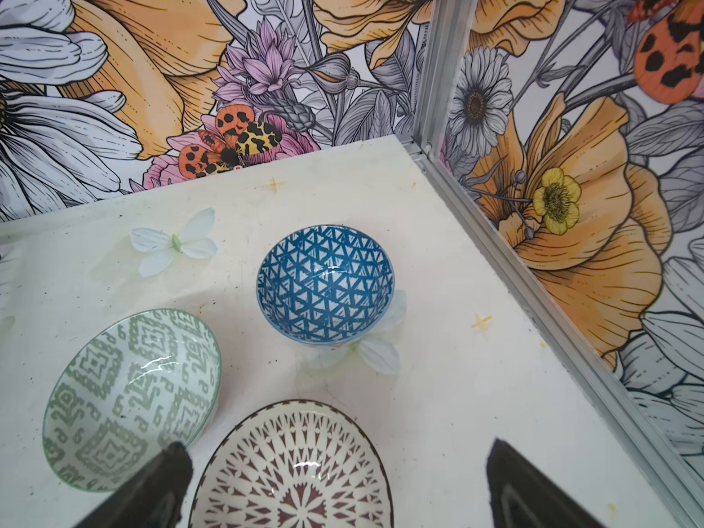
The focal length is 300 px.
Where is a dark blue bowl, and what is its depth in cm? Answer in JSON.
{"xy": [325, 287], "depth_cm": 30.5}
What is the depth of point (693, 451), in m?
0.260
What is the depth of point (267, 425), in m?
0.207
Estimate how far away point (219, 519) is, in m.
0.186
